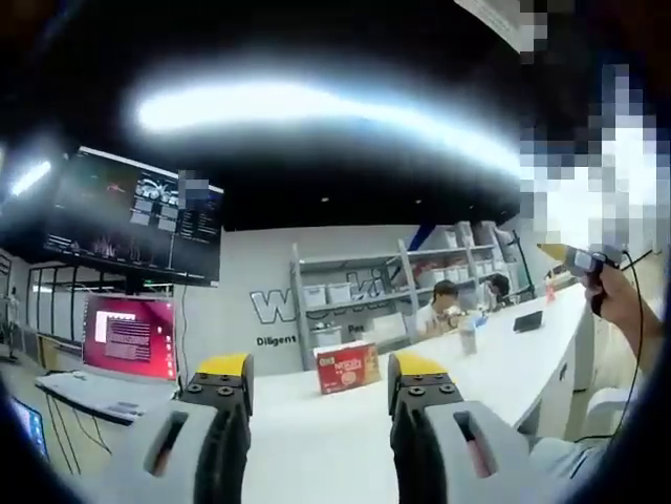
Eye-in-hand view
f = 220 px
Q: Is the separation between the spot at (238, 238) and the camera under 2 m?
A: No
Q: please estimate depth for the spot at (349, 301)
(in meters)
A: 2.57 m
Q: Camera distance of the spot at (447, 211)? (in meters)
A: 3.72 m
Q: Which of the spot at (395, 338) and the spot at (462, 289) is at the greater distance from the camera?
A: The spot at (462, 289)
